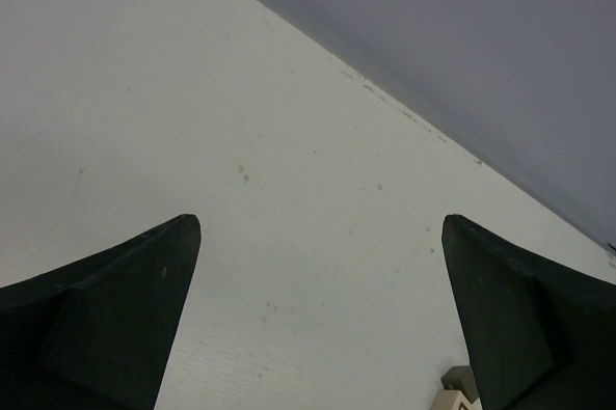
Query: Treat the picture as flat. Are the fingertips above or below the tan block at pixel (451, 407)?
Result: Above.
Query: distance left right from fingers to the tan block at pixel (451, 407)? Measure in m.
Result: 0.124 meters right.
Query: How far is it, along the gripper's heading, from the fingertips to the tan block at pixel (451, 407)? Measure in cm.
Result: 1.7 centimeters.
